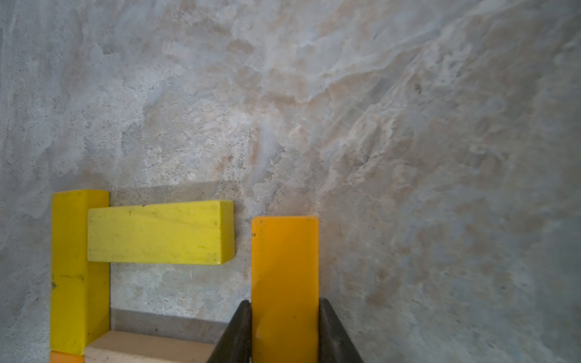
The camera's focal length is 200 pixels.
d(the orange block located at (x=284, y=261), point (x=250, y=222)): 1.4 in
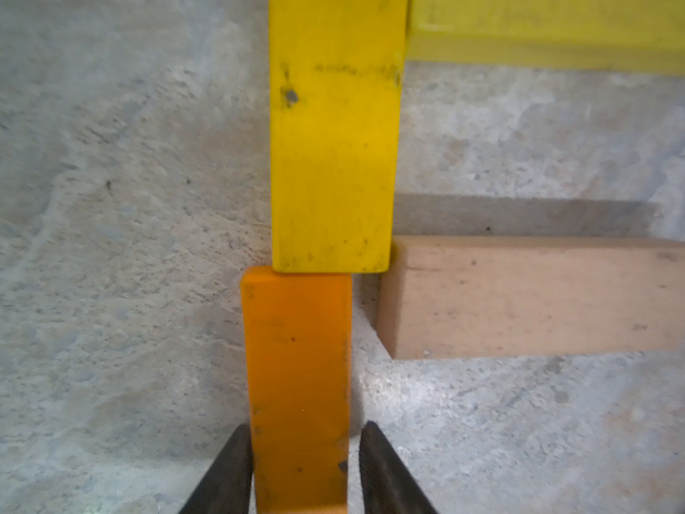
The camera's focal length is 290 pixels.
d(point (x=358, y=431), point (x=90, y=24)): 5.0 in
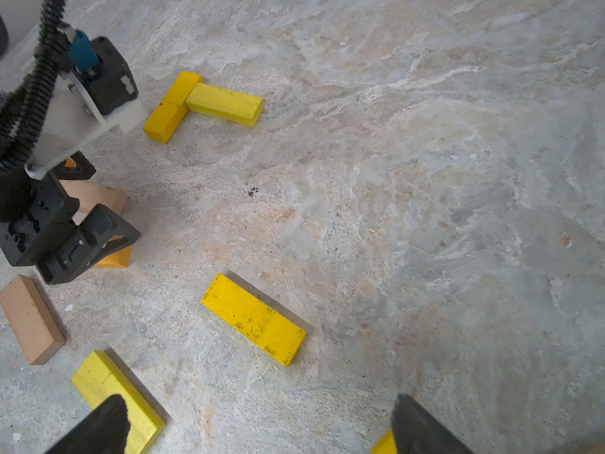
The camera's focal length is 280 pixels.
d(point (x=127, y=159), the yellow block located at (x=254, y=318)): 9.7 in
